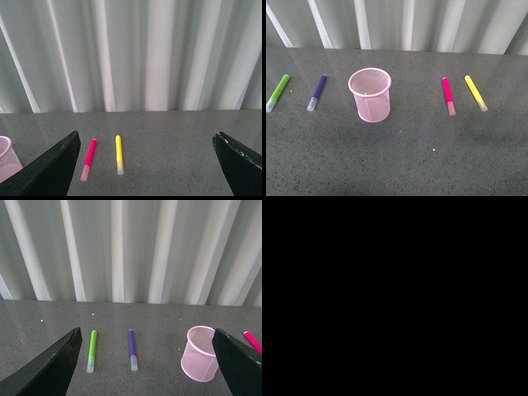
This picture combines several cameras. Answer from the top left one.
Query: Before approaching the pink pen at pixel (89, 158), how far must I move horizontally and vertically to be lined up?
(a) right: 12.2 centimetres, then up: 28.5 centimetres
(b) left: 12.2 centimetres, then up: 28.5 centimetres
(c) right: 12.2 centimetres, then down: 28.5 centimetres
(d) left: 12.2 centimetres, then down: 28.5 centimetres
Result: d
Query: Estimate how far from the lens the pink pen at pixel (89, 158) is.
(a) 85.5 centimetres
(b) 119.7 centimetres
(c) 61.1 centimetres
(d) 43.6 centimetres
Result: d
